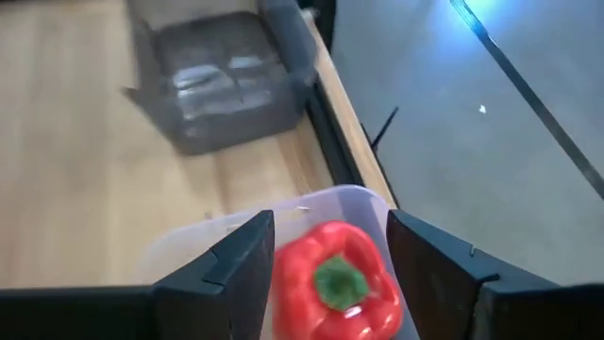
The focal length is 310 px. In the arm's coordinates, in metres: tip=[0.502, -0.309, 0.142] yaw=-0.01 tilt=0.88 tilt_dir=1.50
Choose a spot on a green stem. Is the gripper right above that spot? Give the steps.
Green stem: pixel (336, 282)
Spot straight below the gripper: (319, 263)
Gap right in the image ≈ 0.008 m
Gap up in the image ≈ -0.011 m
Image right, in the arm's axes = (cos(yaw), sin(yaw)) = (cos(-0.01), sin(-0.01)) = (1.000, -0.010)
Image up, in the arm's axes = (-sin(yaw), cos(yaw)) = (0.010, 1.000)
Move = gap right · image right + gap up · image up = 0.008 · (1.000, -0.010) + (-0.011) · (0.010, 1.000) = (0.008, -0.011) m
Target = tip + move = (0.502, -0.309) + (0.008, -0.011) = (0.510, -0.320) m
Distance to move = √(0.008² + (-0.011)²) = 0.014 m
Lined up (within 0.02 m)? 0.014 < 0.02, so yes
